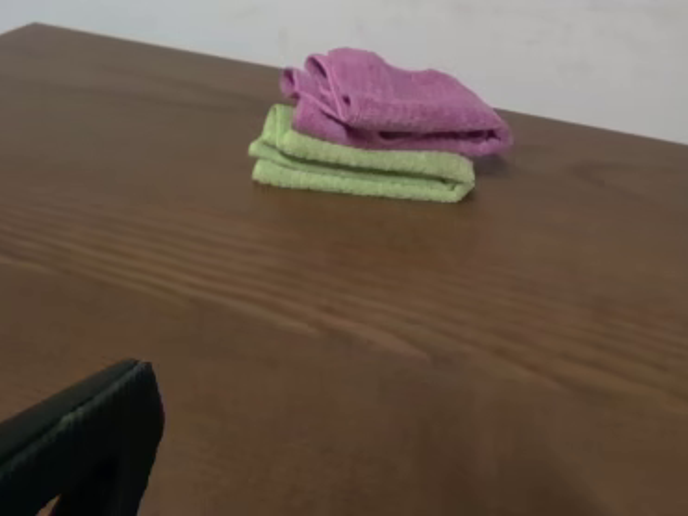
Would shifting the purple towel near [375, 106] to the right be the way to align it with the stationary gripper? yes
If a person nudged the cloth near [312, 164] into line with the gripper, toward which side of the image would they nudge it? right
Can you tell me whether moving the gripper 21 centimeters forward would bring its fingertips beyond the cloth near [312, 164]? no
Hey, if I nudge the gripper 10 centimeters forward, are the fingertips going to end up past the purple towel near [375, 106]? no
